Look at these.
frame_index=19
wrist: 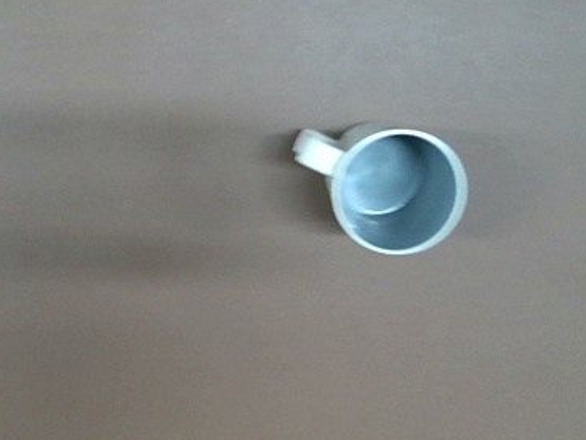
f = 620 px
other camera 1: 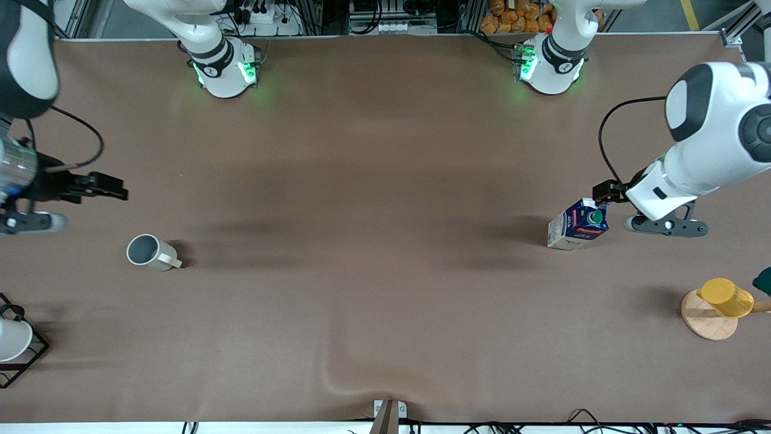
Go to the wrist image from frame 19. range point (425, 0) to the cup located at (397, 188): 5 in
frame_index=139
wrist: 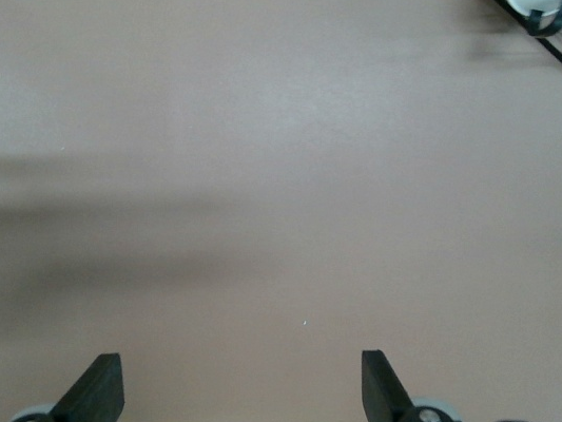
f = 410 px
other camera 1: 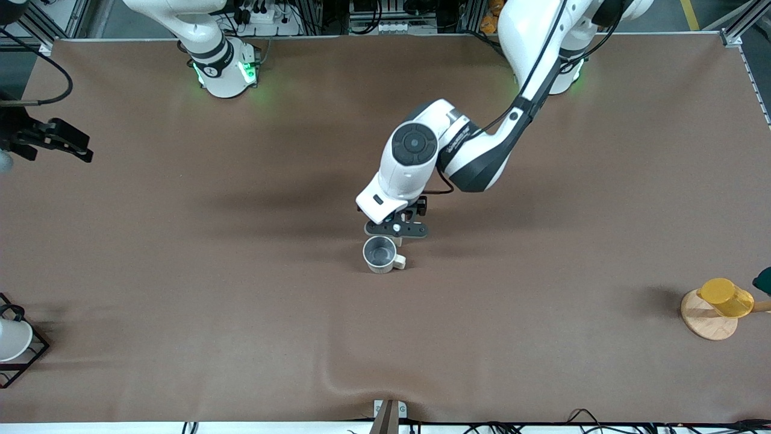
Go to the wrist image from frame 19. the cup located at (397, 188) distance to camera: 19 in
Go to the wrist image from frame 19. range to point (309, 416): 21 in
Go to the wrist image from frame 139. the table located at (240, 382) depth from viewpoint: 25 in
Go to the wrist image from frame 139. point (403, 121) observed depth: 23 in
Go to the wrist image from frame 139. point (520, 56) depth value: 23 in
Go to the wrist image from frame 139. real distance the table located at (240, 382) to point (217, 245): 9 in
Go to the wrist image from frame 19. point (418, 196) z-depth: 19 in
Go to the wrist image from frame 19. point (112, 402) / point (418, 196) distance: 13 in
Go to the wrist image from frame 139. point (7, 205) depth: 23 in
